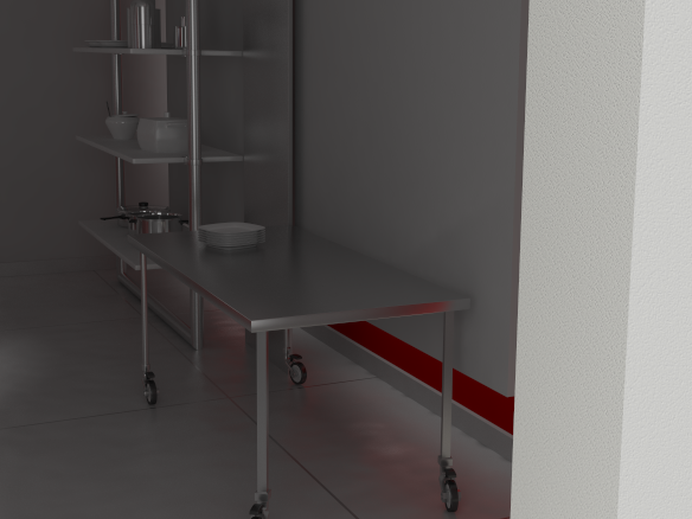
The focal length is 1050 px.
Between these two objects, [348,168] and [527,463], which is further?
[348,168]

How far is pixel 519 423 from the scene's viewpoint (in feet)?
6.08

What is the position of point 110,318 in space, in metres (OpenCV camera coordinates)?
(-1.26, 0.31, 5.80)

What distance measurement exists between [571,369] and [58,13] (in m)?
5.70

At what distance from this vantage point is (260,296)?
3285mm

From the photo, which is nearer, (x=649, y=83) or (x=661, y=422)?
(x=649, y=83)

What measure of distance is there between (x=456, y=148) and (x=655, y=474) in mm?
1894

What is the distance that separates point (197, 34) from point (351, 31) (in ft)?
3.63

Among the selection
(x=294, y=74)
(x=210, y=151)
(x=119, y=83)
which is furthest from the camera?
(x=119, y=83)

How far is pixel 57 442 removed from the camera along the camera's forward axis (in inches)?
157

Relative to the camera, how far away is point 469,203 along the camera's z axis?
333 cm

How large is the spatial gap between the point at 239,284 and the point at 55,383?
159 cm

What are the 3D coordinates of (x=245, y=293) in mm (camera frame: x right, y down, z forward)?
(-310, 105, 3332)

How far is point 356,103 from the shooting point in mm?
4076

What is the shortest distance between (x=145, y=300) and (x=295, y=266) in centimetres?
90

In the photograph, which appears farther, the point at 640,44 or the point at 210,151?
the point at 210,151

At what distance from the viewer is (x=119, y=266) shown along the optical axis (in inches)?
262

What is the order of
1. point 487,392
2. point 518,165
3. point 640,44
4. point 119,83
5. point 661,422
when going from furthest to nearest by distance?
point 119,83 → point 487,392 → point 518,165 → point 661,422 → point 640,44

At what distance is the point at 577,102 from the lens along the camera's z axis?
64.1 inches

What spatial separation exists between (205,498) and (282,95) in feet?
6.15

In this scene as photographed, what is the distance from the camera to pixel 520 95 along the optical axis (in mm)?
3037

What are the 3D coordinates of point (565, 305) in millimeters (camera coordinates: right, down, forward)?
(359, 75, 1696)

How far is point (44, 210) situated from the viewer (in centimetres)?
687
